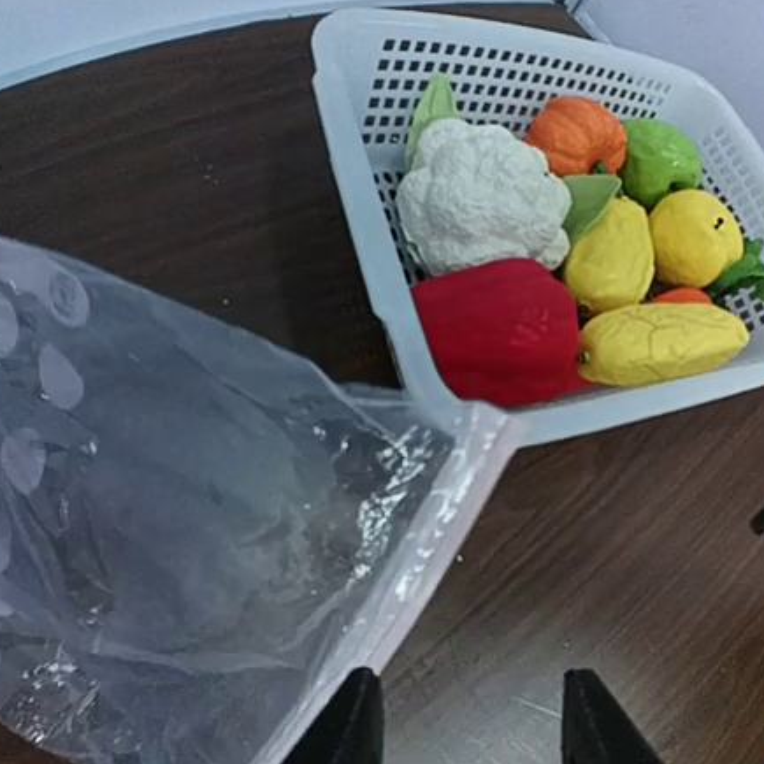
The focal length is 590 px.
is the white basket at (378, 57) right of my fingertips?
Answer:
no
What 3D move in camera directions (left/right, up/down, forward/back) takes the bag at (160, 531) to the position of the white basket at (378, 57)? I need it in centimetres. Count right and up and forward as positive.
Answer:
8.1, 26.1, 8.3
